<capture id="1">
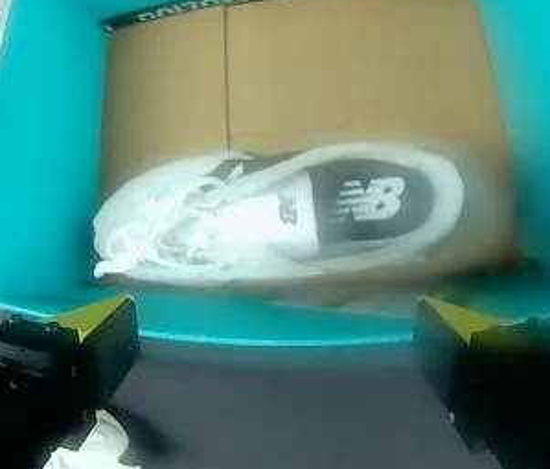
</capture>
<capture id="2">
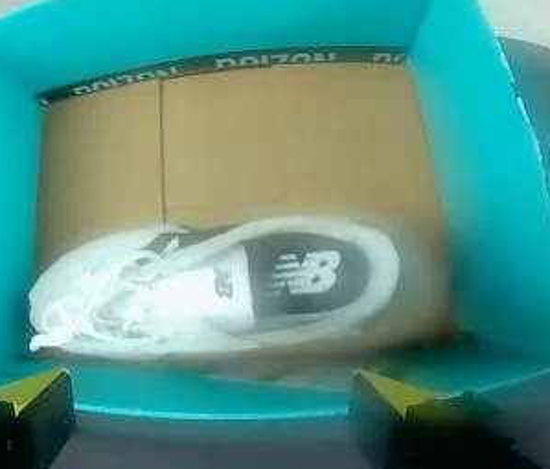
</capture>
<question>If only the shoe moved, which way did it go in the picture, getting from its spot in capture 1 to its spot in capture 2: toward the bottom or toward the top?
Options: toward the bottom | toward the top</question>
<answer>toward the bottom</answer>
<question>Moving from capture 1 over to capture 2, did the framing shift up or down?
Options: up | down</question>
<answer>up</answer>
